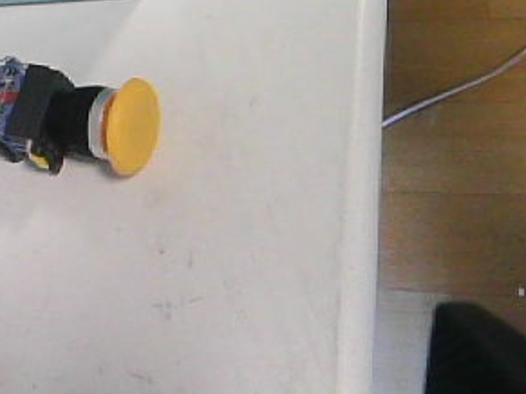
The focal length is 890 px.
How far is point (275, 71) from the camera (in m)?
0.338
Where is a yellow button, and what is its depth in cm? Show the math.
Position in the image: (134, 107)
Edge pixels: (131, 80), (131, 174)
Size in pixels = 174 − 80 = 94 px
True size ≈ 3.5 cm
Distance from the camera = focal length × true size / size in pixels = 890 × 3.5 / 94 = 33.1 cm
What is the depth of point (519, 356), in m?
0.095
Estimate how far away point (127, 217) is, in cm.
32.7
